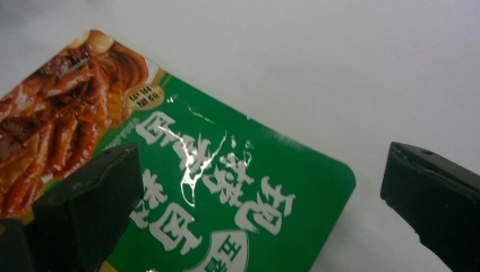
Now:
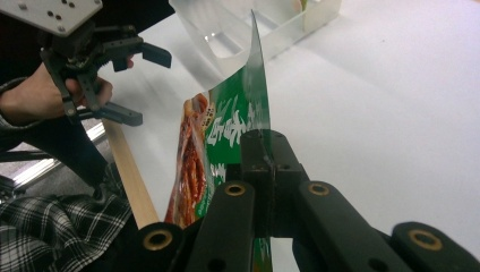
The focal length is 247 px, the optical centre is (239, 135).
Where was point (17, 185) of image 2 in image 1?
out of view
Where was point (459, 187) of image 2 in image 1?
[396, 63]
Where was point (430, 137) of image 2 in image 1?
[361, 15]
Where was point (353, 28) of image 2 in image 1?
out of view
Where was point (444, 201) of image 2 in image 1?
[381, 79]
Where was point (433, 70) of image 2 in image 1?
out of view
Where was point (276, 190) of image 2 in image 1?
moved
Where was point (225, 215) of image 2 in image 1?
on the gripper
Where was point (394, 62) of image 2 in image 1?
out of view
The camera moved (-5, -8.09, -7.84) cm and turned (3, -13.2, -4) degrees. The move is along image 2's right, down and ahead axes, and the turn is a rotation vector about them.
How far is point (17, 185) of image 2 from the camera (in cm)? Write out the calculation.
Match in image 1: out of view, so can't triangulate
Depth by eye ≈ 128.3 cm
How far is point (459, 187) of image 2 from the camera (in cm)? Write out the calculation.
Match in image 1: (396, 63)
Lens distortion: small
Corrected for the turn = (396, 63) rotated by (-3, 13.2, 4) degrees = (494, 79)
Disparity in y = 79 - 187 = -108 px
Pixels from centre = 79 - 135 = -56 px
Depth = (focal length × move down - pixels from centre × move ahead) / disparity = (247 × (-8.09) - (-56) × (-7.84)) / (-108) = (-1998.23 - 439.04) / (-108) = -2437.27 / (-108) = 22.6 cm
